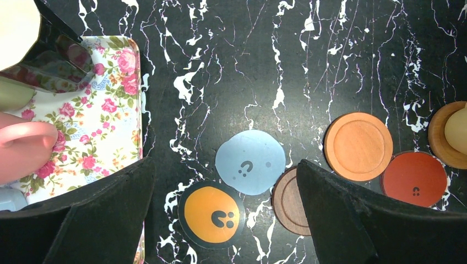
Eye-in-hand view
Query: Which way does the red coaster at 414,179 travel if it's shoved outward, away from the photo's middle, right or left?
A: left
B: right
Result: B: right
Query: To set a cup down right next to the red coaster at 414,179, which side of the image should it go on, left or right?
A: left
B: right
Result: B: right
